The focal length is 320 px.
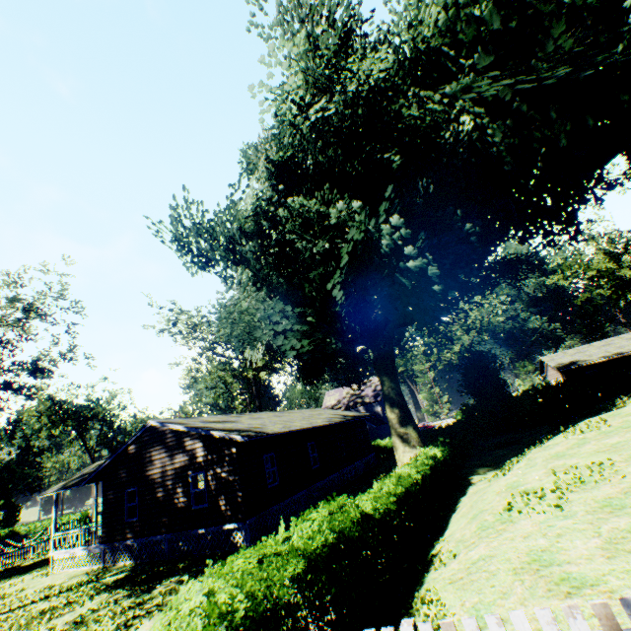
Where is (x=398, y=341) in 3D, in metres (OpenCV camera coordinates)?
(8.29, 2.60, 31.41)

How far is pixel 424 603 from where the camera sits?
589cm

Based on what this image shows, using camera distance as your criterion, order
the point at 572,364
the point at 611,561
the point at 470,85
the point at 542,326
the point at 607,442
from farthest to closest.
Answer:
1. the point at 542,326
2. the point at 572,364
3. the point at 470,85
4. the point at 607,442
5. the point at 611,561

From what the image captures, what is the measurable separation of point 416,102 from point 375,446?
33.1 meters

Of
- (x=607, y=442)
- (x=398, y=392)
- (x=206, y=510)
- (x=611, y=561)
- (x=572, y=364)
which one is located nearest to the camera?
(x=611, y=561)

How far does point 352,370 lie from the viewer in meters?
28.5

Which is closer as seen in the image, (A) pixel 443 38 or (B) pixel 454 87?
(B) pixel 454 87

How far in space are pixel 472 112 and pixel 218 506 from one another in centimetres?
2063

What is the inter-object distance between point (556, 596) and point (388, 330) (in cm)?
1878

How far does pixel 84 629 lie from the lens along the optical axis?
31.4 ft

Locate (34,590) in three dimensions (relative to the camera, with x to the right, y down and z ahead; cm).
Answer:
(-1436, 1401, 1609)

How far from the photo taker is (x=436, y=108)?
1458 centimetres

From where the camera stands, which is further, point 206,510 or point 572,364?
point 572,364

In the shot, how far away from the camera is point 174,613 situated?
4.02 m

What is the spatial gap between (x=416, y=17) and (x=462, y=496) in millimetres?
24001

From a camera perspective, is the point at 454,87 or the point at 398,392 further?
the point at 398,392

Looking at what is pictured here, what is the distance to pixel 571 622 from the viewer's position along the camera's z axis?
7.87ft

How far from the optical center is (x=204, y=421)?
1836 centimetres

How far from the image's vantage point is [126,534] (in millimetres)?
17031

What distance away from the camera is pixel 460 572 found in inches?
244

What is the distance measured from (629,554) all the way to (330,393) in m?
56.0

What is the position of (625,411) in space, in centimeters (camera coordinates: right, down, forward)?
(1077, 334, 1096)

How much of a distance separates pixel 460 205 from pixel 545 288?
68.8 m
